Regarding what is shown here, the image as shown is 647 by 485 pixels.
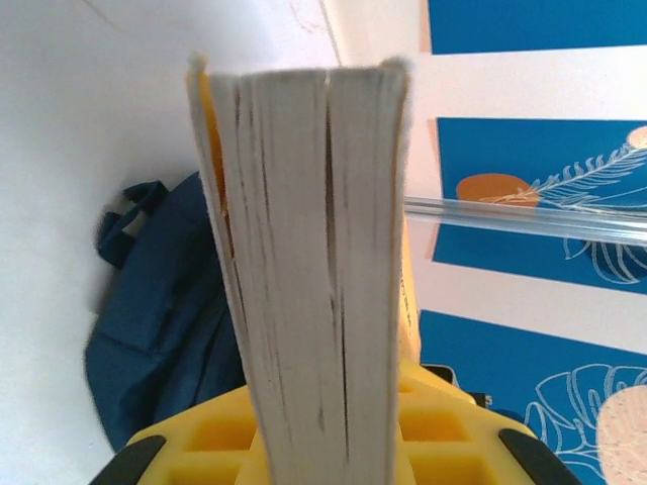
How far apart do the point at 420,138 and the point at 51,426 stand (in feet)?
2.197

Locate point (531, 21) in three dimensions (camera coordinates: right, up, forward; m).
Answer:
(0.258, 0.274, 0.490)

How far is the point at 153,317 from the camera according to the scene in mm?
253

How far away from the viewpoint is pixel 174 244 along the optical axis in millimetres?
260

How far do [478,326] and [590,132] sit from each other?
0.391m

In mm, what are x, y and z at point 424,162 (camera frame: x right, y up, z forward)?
(198, 158, 788)

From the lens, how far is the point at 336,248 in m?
0.050

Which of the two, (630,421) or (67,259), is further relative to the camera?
(630,421)

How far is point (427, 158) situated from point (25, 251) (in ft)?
2.250

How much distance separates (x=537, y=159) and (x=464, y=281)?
277 millimetres

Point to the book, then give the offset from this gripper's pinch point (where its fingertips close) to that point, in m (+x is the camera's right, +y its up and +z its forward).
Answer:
[303,253], offset (-0.004, 0.033, -0.043)

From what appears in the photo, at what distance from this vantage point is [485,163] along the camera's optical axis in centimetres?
74.1

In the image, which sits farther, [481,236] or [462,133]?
[481,236]

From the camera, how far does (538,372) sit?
2.337 feet

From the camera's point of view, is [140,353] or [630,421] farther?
[630,421]

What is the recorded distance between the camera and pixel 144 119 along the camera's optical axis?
11.27 inches

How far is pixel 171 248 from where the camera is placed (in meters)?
0.259

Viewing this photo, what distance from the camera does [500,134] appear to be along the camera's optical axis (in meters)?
0.667

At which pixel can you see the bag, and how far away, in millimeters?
(162, 322), 259 millimeters
